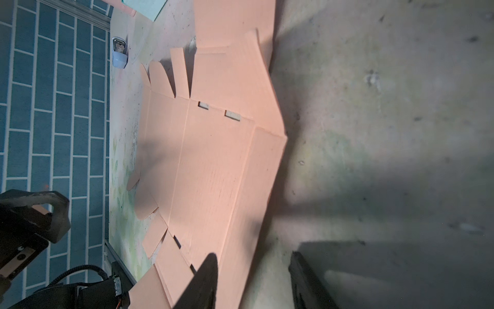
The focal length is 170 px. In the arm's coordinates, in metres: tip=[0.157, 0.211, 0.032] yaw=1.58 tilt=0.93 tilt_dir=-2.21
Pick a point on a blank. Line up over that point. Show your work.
Blank: at (213, 160)
Going straight down, the gripper lands at: (273, 249)
Gap right in the image: about -0.061 m
Gap up in the image: about 0.054 m
Image right, in the arm's axes = (cos(yaw), sin(yaw)) = (cos(1.58), sin(1.58)) = (-0.009, 1.000)
Image up, in the arm's axes = (-sin(yaw), cos(yaw)) = (-1.000, -0.009)
Move = gap right * image right + gap up * image up = -0.061 * (-0.009, 1.000) + 0.054 * (-1.000, -0.009) = (-0.053, -0.061) m
Target = tip + move = (0.157, 0.211) + (-0.053, -0.061) = (0.104, 0.150) m
Distance to move = sqrt((-0.053)^2 + (-0.061)^2) = 0.081 m
Lined up before moving (within 0.02 m)? 0.081 >= 0.02, so no
